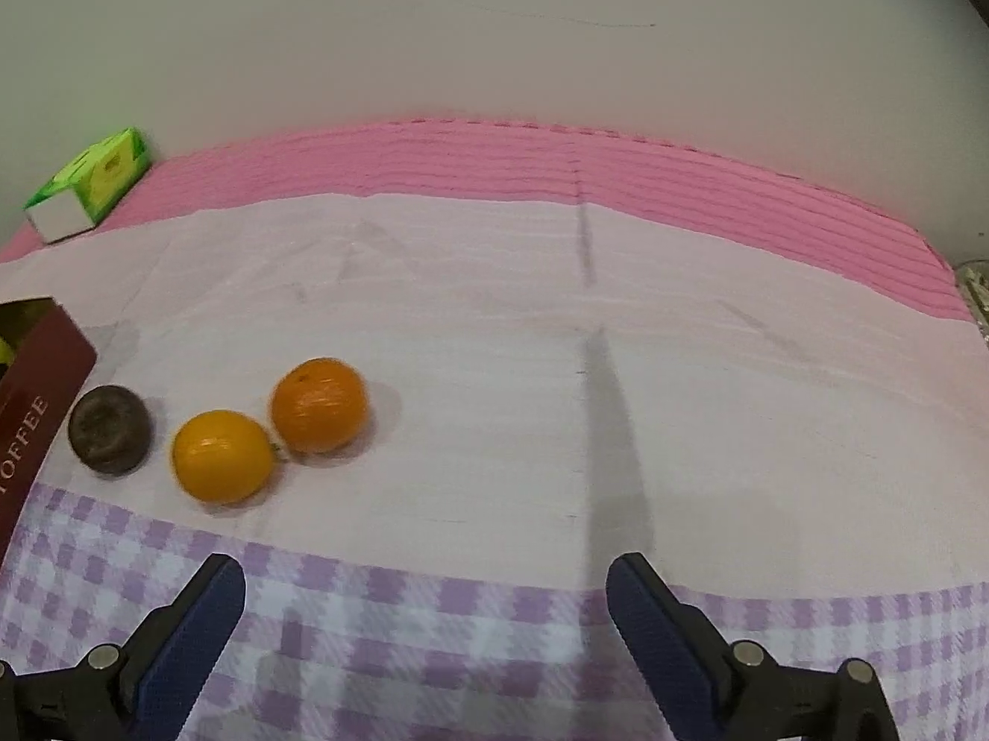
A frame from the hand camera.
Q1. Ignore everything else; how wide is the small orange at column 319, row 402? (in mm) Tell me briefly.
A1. The breadth of the small orange at column 319, row 402 is about 38 millimeters.

